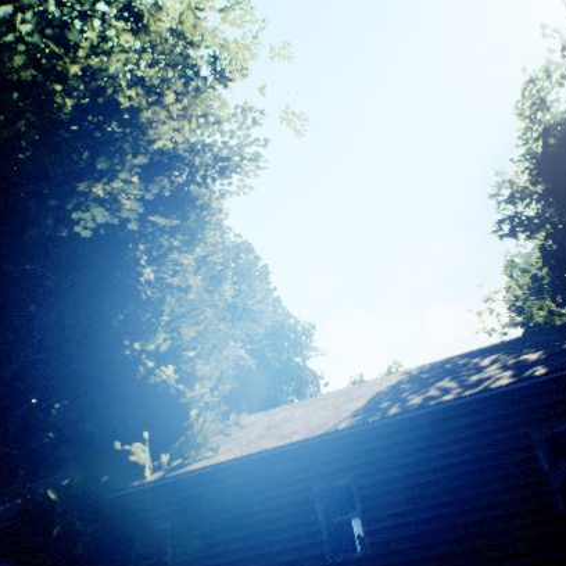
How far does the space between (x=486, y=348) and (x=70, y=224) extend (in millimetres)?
13088

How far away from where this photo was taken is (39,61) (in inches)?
365

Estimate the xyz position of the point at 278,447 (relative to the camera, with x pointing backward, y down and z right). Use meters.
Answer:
(-9.87, 3.67, -0.09)

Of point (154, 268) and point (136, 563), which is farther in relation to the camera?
point (154, 268)

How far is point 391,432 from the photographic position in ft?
33.6

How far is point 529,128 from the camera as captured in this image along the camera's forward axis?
30.2 m

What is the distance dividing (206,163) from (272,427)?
996cm

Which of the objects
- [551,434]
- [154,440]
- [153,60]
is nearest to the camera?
[153,60]

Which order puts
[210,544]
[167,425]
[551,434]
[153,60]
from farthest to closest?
[551,434]
[167,425]
[210,544]
[153,60]

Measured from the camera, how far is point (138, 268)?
12.6m

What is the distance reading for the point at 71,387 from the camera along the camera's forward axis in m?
13.2

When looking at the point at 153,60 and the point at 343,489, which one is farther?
the point at 343,489

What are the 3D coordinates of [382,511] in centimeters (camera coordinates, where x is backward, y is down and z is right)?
(-971, 509, 222)

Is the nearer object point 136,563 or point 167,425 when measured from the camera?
point 136,563

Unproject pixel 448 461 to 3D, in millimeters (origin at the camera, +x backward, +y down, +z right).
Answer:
(-9557, 3950, 3668)

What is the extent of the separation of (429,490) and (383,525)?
4.16 ft

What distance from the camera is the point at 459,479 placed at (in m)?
9.35

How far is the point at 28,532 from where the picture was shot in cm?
1306

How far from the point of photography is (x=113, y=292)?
13.1 m

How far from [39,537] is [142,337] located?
5455mm

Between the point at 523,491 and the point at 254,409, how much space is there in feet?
84.8

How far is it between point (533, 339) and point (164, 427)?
11.2 meters

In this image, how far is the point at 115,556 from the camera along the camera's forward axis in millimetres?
10825
